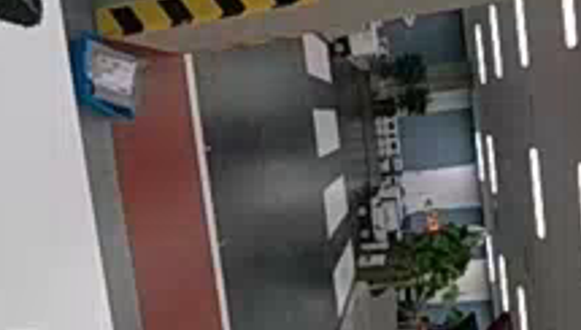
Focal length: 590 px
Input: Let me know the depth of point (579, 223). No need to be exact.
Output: 637 cm
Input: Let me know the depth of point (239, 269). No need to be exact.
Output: 351 cm
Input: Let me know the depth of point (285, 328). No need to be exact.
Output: 435 cm
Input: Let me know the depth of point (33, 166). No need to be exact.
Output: 39 cm
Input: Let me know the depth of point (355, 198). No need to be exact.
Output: 945 cm
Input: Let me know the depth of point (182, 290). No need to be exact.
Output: 267 cm
